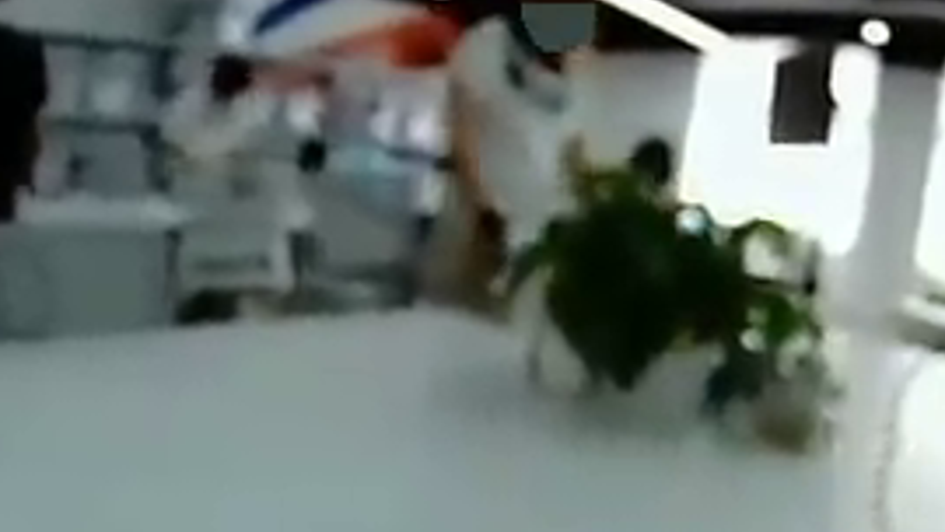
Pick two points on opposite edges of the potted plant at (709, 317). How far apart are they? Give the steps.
Physical span ~ 40.7 cm
Opposite edges: (526, 247), (824, 361)
Span in the image = sqrt((824 - 526)**2 + (361 - 247)**2) = 319 px
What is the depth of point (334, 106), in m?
5.31
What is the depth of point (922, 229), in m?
4.68
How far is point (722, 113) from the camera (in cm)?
572.2
